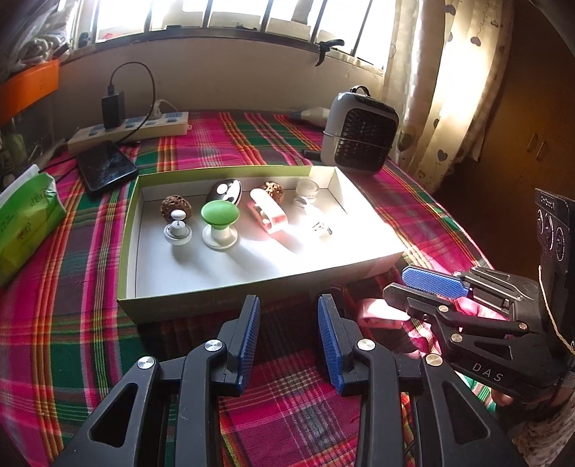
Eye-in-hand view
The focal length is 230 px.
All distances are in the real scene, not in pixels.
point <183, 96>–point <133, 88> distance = 5.2 inches.
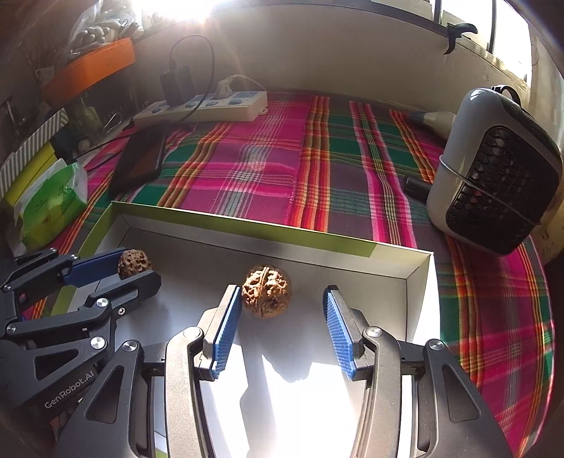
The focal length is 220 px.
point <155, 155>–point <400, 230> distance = 11.1 inches.
